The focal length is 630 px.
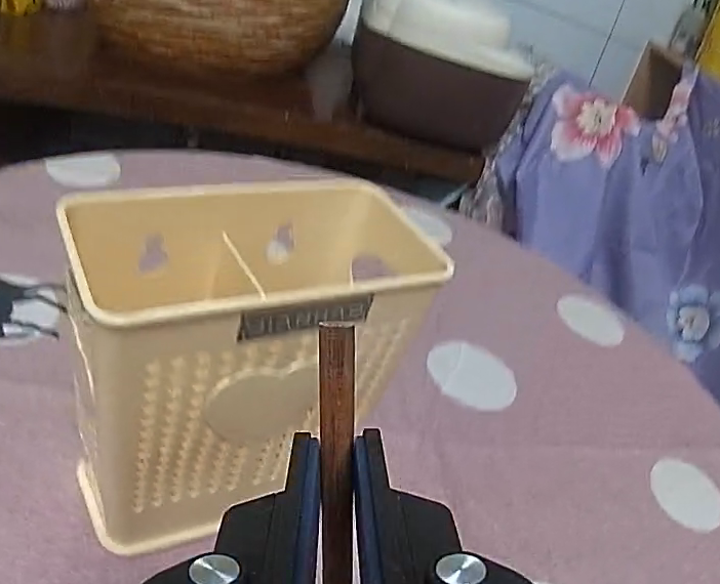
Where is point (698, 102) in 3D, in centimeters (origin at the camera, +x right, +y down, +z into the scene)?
(65.0, -35.9, 103.9)

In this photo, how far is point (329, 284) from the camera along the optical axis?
299 mm

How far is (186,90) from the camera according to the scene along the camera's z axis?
72.9cm

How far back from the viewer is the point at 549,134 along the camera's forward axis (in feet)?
2.722

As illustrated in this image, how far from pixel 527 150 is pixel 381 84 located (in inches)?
8.73

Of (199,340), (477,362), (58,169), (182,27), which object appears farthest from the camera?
(182,27)

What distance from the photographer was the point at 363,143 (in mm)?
779

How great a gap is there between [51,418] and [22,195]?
239mm

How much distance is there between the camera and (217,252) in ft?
0.857

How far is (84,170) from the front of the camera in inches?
20.27

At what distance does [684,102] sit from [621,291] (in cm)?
47.8

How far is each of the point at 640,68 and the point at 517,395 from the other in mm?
1104

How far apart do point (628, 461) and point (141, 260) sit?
0.359 meters

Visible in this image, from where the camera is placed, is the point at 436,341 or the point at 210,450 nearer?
the point at 210,450

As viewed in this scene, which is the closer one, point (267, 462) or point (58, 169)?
point (267, 462)

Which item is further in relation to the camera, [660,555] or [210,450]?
[660,555]

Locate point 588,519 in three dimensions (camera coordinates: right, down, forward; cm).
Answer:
(14.6, 14.4, 36.3)

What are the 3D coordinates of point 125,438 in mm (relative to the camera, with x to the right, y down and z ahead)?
(-84, 53, 212)

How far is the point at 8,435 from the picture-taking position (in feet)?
0.957

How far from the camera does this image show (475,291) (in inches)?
21.25

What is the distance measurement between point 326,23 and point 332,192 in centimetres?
61.0

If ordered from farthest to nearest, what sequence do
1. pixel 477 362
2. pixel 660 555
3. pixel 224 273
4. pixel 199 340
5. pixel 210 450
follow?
pixel 477 362
pixel 660 555
pixel 224 273
pixel 210 450
pixel 199 340

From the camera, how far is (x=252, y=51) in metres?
0.747
